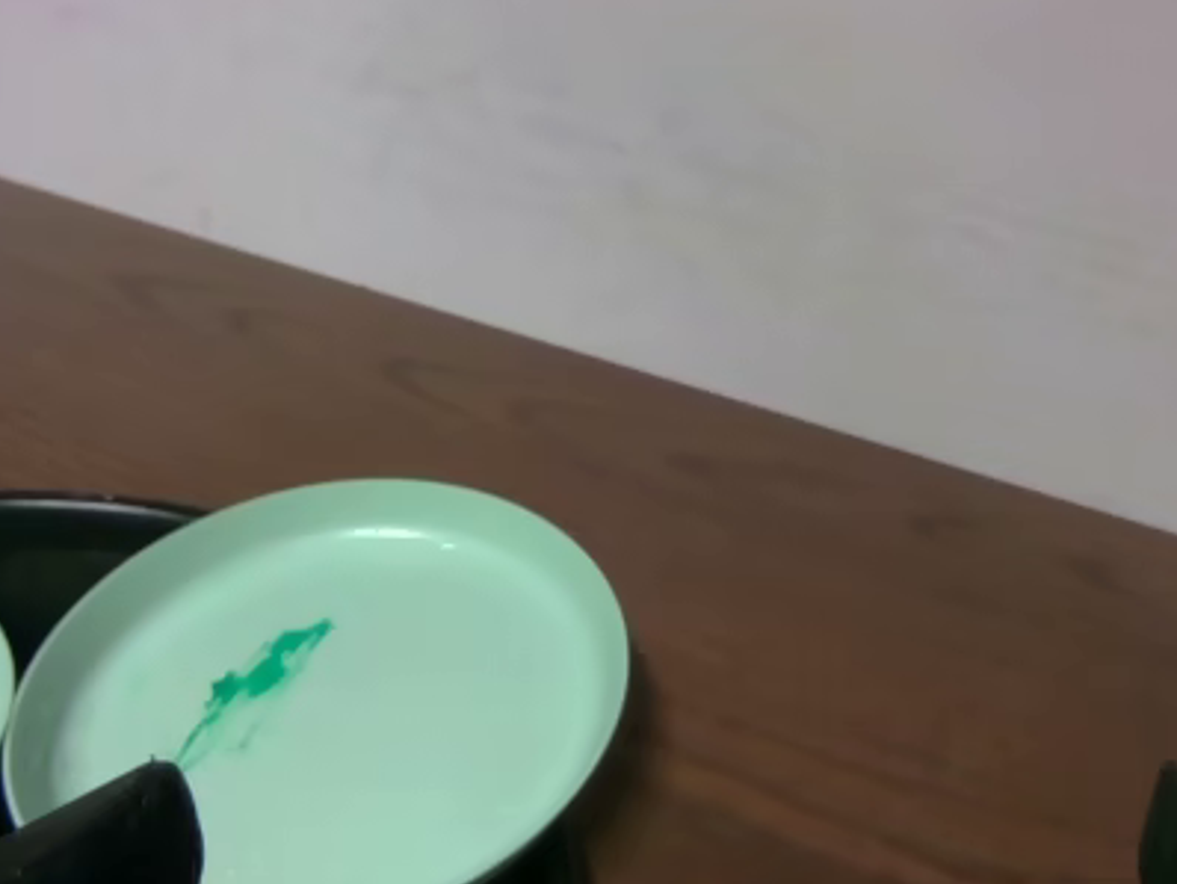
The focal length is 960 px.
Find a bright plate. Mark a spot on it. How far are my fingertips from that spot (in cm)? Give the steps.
Where the fingertips would meet: pixel (651, 848), depth ≈ 9.5 cm
Bright plate: pixel (350, 648), depth ≈ 32.8 cm
Forward = object depth - fingertip depth = 32.8 - 9.5 = 23.3 cm
Right of the fingertips ≈ -10.3 cm
Down from the fingertips ≈ 1.8 cm
Distance = sqrt(forward^2 + right^2 + down^2) = sqrt(23.3^2 + (-10.3)^2 + 1.8^2) = 25.5 cm
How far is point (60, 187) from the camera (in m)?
0.730
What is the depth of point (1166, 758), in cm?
38.3
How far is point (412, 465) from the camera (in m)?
0.485
